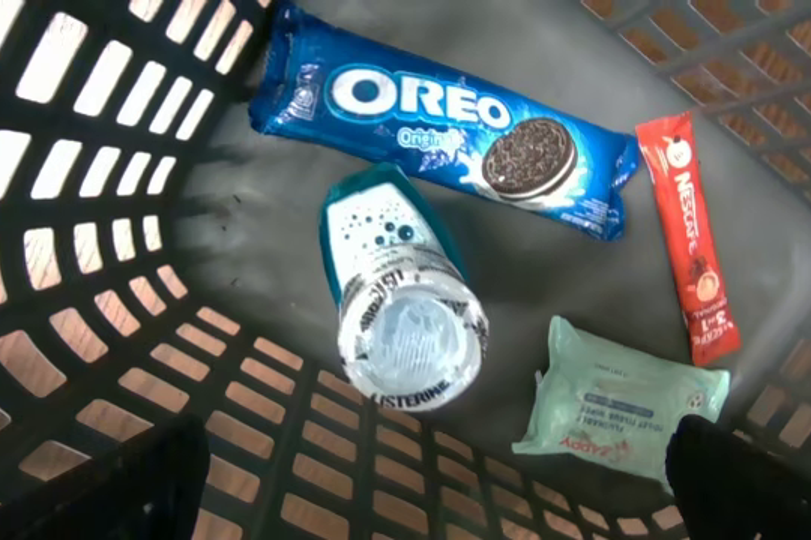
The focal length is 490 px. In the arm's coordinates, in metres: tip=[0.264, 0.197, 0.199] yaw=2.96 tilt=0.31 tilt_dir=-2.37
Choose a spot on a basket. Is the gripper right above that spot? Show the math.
Basket: at (236, 225)
Spot straight below the gripper: (421, 420)
Offset right in the image ~ -0.070 m
Offset up in the image ~ 0.023 m
Image right, in the arm's axes = (cos(yaw), sin(yaw)) = (cos(2.96), sin(2.96)) = (-0.984, 0.181)
Image up, in the arm's axes = (-sin(yaw), cos(yaw)) = (-0.181, -0.984)
Move = offset right * image right + offset up * image up = -0.070 * (-0.984, 0.181) + 0.023 * (-0.181, -0.984) = (0.065, -0.035) m
Goal = tip + move = (0.264, 0.197) + (0.065, -0.035) = (0.329, 0.162) m
Length of the move = sqrt(0.065**2 + (-0.035)**2) = 0.074 m
Lined up (within 0.02 m)? 0.074 >= 0.02, so no
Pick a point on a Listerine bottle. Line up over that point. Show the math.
Listerine bottle: at (400, 324)
Spot straight below the gripper: (421, 420)
Offset right in the image ~ -0.004 m
Offset up in the image ~ 0.022 m
Image right, in the arm's axes = (cos(yaw), sin(yaw)) = (cos(2.96), sin(2.96)) = (-0.984, 0.181)
Image up, in the arm's axes = (-sin(yaw), cos(yaw)) = (-0.181, -0.984)
Move = offset right * image right + offset up * image up = -0.004 * (-0.984, 0.181) + 0.022 * (-0.181, -0.984) = (0.000, -0.022) m
Goal = tip + move = (0.264, 0.197) + (0.000, -0.022) = (0.264, 0.175) m
Length of the move = sqrt(0.000**2 + (-0.022)**2) = 0.022 m
Lined up to begin with (within 0.02 m)? 0.022 >= 0.02, so no
